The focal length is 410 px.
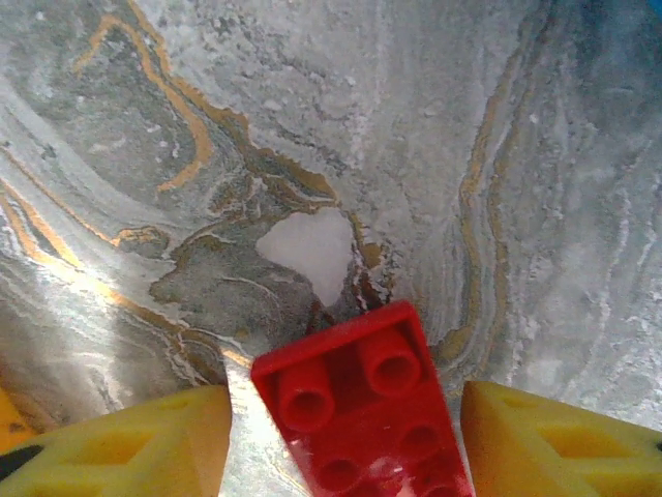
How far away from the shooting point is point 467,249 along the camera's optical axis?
90mm

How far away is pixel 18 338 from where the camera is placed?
82 mm

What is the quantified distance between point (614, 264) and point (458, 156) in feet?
0.164

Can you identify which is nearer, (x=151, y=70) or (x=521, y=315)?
(x=151, y=70)

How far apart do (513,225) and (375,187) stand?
33 mm

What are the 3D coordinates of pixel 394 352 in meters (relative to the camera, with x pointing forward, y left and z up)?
(0.072, -0.010, -0.018)

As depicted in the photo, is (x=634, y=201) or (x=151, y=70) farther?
(x=634, y=201)

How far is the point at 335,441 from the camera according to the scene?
8.0 cm

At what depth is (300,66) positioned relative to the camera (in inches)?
2.93

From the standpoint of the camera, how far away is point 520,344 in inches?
3.95

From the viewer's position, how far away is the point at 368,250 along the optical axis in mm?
87

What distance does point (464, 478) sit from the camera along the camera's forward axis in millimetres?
91

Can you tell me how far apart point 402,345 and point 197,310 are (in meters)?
0.043

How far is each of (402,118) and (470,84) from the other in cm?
1.5

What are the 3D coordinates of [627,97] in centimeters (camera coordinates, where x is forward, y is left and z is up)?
(8.5, -6.2, 3.2)

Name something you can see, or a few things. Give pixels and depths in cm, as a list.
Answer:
- red lego [357,404]: 7.9 cm

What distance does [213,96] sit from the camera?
74 mm
